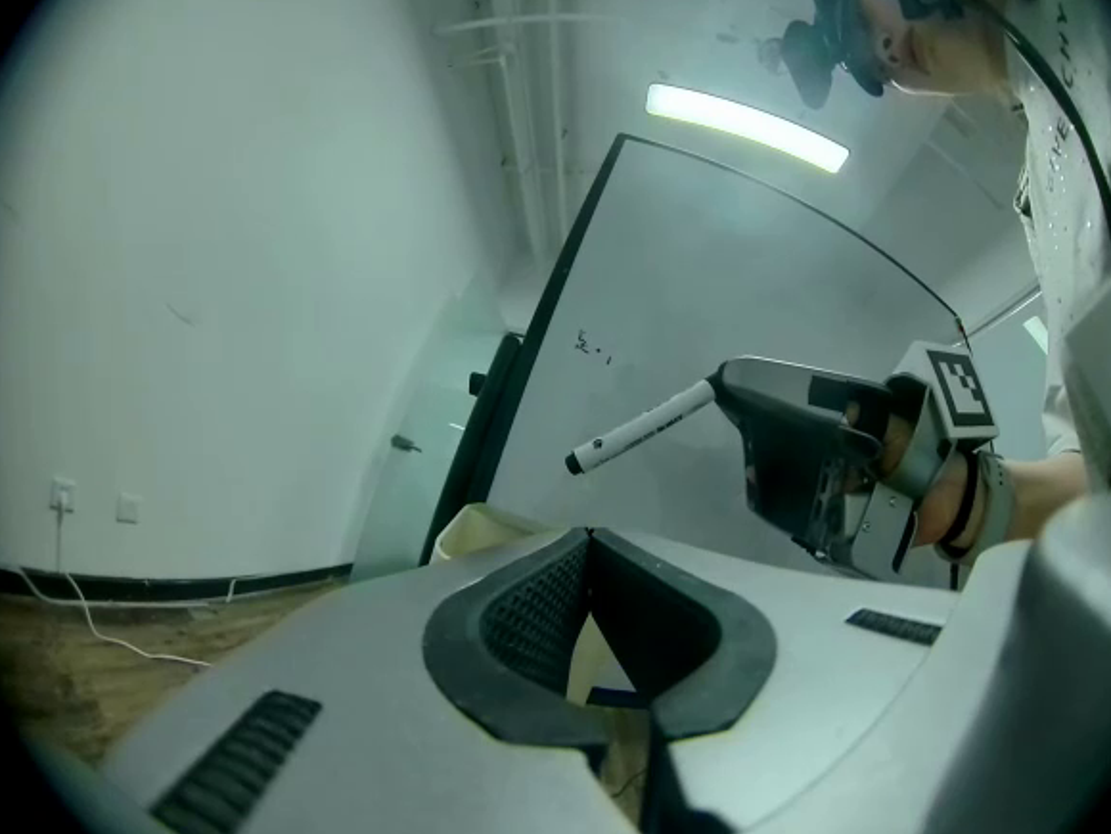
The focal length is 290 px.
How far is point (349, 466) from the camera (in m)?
1.370
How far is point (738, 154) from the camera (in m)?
1.609
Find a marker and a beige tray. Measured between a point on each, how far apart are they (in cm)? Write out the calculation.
Marker: at (644, 426), depth ≈ 18.4 cm
Beige tray: at (477, 526), depth ≈ 19.8 cm
Difference across the image ≈ 14.2 cm
Depth difference = 19.8 − 18.4 = 1.4 cm
Distance = √(difference across the image² + depth difference²) = √(14.2² + 1.4²) = 14.3 cm
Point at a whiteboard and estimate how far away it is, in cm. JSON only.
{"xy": [742, 265], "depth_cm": 40.5}
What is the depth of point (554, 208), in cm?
240.1
